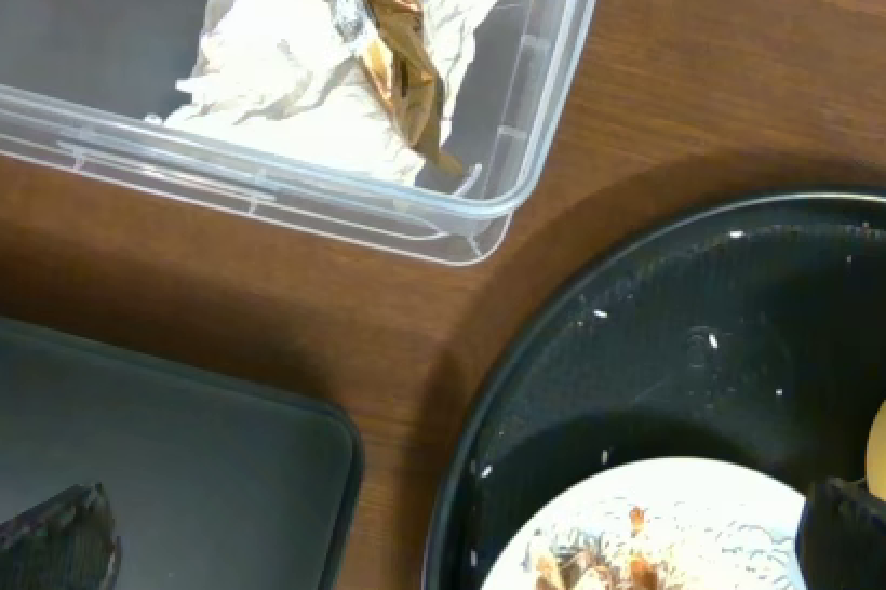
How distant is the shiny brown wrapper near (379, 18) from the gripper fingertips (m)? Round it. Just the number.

0.25

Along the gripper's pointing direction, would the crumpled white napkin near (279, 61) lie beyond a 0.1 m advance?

Yes

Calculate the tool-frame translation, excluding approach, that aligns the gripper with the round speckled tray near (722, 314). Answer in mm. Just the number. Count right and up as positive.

[120, -89]

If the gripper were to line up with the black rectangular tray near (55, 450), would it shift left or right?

left

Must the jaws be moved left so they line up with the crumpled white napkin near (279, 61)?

Yes

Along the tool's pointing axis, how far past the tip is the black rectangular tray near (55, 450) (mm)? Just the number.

170

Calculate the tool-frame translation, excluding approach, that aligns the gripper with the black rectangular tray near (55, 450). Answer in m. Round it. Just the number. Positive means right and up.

[-0.18, -0.13]

